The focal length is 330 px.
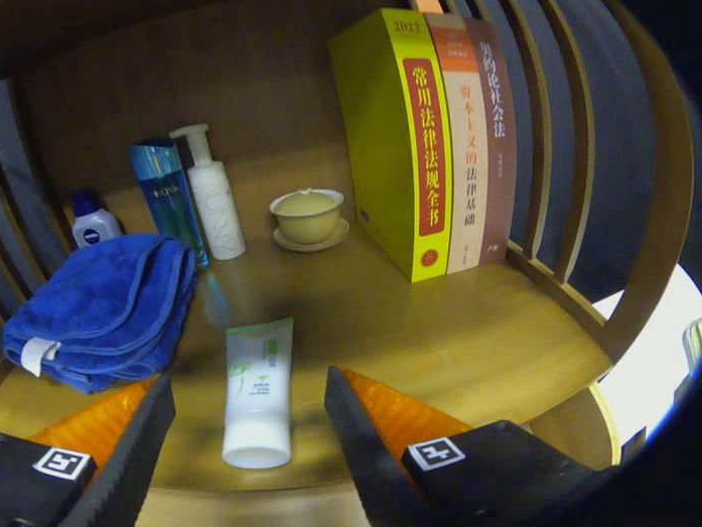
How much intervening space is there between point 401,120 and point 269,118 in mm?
183

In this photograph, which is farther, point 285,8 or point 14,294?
point 285,8

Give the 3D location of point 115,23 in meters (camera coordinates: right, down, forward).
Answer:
(-0.233, -0.319, 0.201)

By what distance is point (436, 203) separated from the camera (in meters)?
0.271

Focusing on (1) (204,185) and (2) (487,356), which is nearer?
(2) (487,356)

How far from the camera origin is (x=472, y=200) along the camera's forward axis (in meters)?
0.278

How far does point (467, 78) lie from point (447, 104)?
0.114ft

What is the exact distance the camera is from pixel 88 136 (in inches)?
11.03

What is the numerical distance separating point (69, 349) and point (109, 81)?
0.350 metres

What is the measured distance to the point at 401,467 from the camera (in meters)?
0.078

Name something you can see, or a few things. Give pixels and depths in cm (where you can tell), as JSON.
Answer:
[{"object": "folded blue towel", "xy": [107, 310], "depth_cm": 19.9}, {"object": "saucer", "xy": [312, 245], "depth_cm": 36.3}, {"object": "white pump bottle", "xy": [213, 194], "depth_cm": 33.4}, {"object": "wooden countertop", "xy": [459, 336], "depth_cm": 24.7}, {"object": "teal box", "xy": [167, 200], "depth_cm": 30.1}, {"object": "green label", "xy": [273, 348]}]

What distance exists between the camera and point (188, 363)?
0.226 meters

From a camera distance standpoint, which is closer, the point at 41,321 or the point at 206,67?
the point at 41,321

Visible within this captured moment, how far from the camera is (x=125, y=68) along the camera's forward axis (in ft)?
0.825

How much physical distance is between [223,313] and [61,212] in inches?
11.77

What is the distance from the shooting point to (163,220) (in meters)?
0.308

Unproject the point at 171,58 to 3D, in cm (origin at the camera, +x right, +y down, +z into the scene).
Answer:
(-18.2, -27.2, 26.5)

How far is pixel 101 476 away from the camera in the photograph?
1.99 inches
